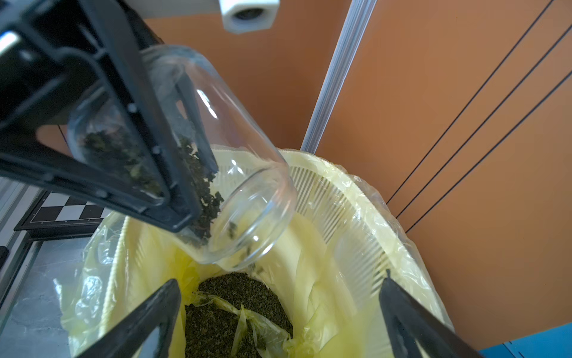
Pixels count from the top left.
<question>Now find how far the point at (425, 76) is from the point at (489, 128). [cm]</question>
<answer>They're about 15.0 centimetres apart.</answer>
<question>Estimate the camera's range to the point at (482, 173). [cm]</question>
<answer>Its depth is about 34.5 centimetres.</answer>
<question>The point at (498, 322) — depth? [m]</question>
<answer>Somewhere near 0.333 metres.</answer>
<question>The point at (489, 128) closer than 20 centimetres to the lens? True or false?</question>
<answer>false</answer>
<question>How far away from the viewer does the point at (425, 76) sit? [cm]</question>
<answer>The point at (425, 76) sits about 41.4 centimetres away.</answer>
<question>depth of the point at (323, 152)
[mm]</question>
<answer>Approximately 743 millimetres.</answer>
